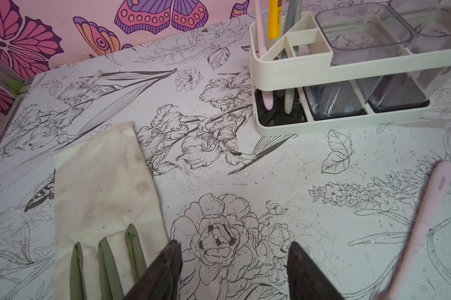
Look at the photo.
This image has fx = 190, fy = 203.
**How much more must the gripper move forward for its fingers to be level with the white oblong plastic toothbrush holder @ (367, 64)?**
5.1 inches

**how far is the white oblong plastic toothbrush holder @ (367, 64) off the gripper line vertically in the hand cam**
2.8 inches up

**What lateral offset do the fingertips have to make up to be aligned with the white oblong plastic toothbrush holder @ (367, 64)?**
5.0 inches right

